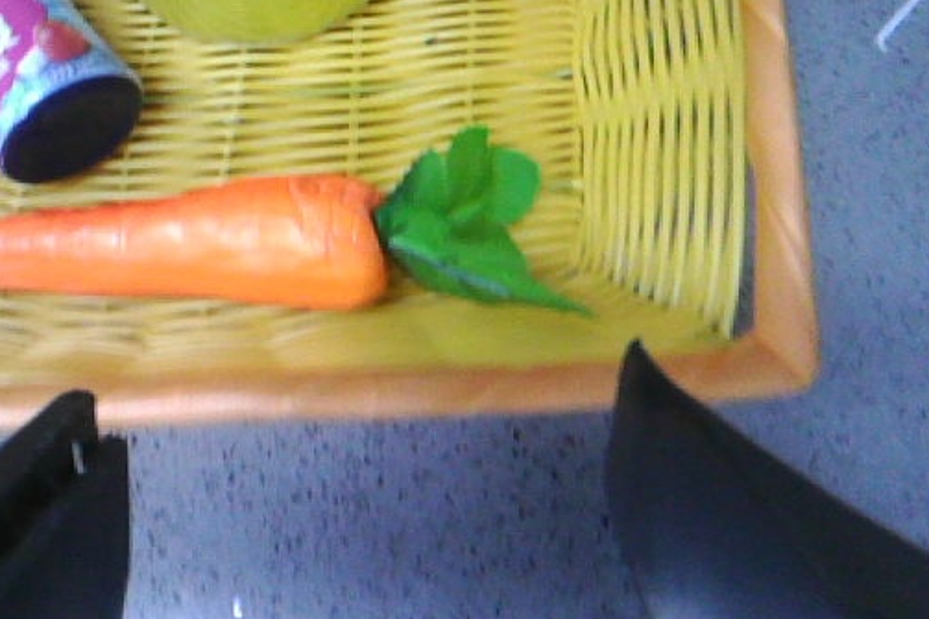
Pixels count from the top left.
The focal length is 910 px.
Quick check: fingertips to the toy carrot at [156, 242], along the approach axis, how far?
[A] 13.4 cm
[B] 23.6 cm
[A] 13.4 cm
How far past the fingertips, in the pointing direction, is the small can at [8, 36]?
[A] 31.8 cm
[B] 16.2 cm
[B] 16.2 cm
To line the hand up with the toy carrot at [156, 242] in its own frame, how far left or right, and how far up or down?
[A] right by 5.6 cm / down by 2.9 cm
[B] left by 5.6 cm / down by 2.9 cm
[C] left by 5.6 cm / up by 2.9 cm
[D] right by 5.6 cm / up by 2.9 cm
[B] left by 5.6 cm / down by 2.9 cm
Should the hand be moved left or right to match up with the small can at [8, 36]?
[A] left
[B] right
[A] left
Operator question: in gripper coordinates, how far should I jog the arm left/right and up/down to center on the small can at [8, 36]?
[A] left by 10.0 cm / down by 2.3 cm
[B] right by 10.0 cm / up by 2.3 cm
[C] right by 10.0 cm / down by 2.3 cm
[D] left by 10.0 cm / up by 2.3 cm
[D] left by 10.0 cm / up by 2.3 cm
